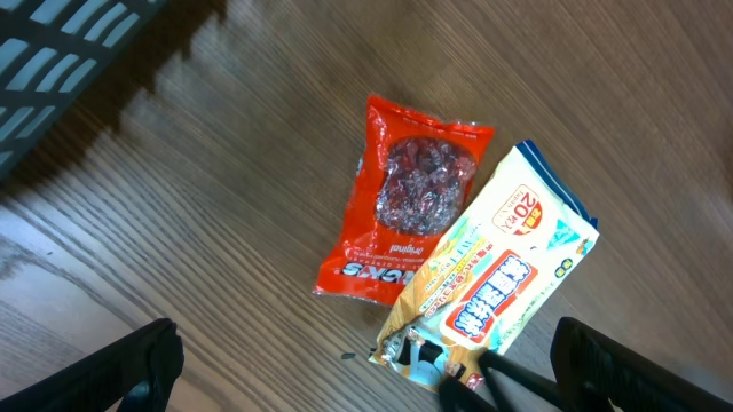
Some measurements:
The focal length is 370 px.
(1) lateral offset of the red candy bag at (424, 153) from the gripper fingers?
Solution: Right by 0.042 metres
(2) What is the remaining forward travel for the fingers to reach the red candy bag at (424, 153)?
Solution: 0.195 metres
